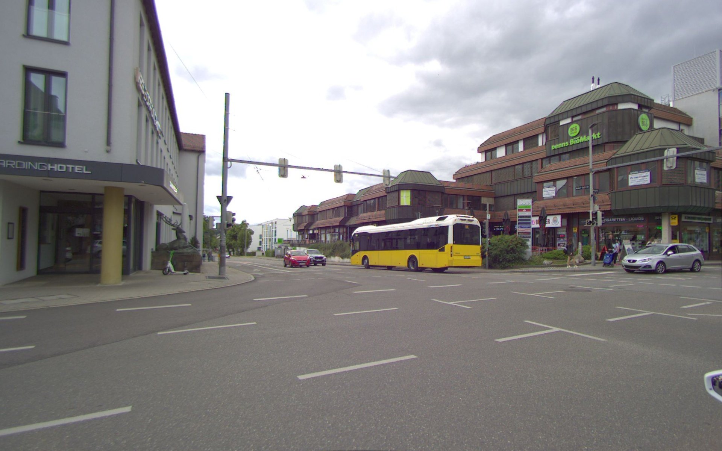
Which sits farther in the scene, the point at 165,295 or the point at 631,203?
the point at 631,203

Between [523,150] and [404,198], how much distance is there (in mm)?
15681

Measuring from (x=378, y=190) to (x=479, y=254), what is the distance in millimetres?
28366

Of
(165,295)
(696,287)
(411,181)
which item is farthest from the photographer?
(411,181)

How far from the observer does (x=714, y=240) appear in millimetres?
30589

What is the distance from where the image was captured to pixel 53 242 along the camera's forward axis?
1635 centimetres

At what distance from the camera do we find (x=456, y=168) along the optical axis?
2200 inches

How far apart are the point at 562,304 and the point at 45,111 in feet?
52.5

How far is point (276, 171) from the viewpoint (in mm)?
20046

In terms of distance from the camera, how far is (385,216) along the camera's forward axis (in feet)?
148

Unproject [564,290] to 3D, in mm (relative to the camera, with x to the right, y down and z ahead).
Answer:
(5716, 1709, 10535)

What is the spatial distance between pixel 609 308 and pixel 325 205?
207ft

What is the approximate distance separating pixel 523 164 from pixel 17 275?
155 ft

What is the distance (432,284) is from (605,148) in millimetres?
31903

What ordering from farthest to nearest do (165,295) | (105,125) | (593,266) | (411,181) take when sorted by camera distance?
(411,181) → (593,266) → (105,125) → (165,295)

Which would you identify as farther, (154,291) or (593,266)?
(593,266)

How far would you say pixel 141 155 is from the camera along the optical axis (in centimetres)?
1617

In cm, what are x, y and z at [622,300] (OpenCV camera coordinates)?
(613, 163, 877)

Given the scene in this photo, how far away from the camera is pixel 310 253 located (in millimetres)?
36660

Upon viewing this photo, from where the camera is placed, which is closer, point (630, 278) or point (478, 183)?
point (630, 278)

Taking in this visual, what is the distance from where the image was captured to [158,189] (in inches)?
547

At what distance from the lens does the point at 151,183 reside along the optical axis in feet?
39.8

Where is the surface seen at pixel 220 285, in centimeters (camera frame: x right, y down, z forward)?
(-526, 201, 1361)
